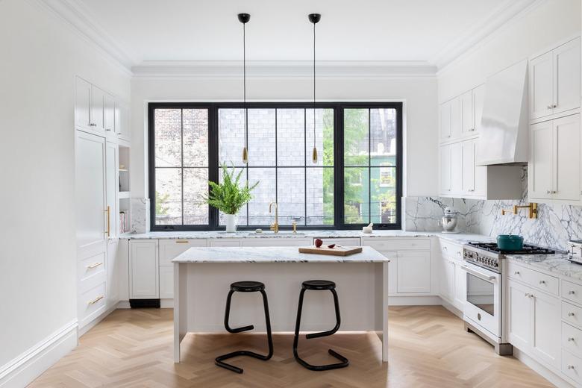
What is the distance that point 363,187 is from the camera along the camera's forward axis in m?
6.14

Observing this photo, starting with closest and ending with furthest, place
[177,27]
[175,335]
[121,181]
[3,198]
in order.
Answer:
1. [3,198]
2. [175,335]
3. [177,27]
4. [121,181]

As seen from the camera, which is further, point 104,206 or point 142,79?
point 142,79

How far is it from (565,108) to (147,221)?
495 centimetres

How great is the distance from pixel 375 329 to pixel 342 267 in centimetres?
66

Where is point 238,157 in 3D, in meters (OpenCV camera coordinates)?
(-0.75, -0.52, 6.12)

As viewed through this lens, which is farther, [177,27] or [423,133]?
[423,133]

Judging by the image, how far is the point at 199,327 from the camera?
4051mm

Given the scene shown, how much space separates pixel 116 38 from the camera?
15.9ft

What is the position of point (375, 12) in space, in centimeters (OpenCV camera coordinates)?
(83, -178, 420)

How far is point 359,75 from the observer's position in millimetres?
5945

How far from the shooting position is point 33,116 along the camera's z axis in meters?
3.47

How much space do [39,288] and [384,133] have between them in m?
4.58

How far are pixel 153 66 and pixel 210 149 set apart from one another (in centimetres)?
135

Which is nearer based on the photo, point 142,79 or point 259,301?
point 259,301

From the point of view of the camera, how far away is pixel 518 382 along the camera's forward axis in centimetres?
335

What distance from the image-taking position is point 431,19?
14.5ft

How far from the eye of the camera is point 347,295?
160 inches

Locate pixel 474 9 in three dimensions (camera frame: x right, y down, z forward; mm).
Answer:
(1778, -1785, 4152)

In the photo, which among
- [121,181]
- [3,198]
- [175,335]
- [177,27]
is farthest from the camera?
[121,181]

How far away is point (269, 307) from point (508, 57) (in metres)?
3.37

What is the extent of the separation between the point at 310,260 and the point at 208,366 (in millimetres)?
1239

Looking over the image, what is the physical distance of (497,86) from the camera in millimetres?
4309
